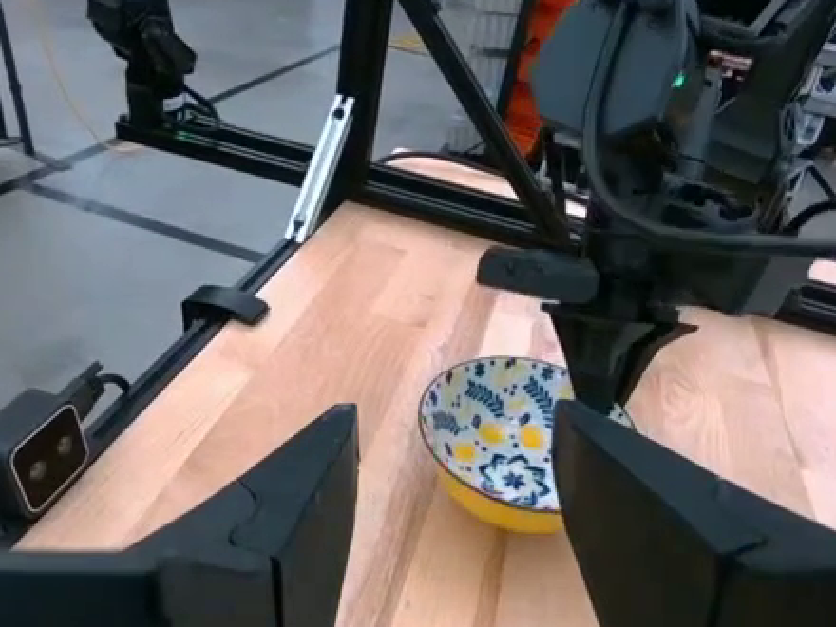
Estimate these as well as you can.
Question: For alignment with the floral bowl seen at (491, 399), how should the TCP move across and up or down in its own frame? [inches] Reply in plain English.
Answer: The sideways and vertical offset from the gripper's axis to the floral bowl seen at (491, 399) is 2.1 in right and 4.9 in down.

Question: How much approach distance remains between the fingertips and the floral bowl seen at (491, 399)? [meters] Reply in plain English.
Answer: The approach-axis offset between the TCP and the floral bowl seen at (491, 399) is 0.245 m.

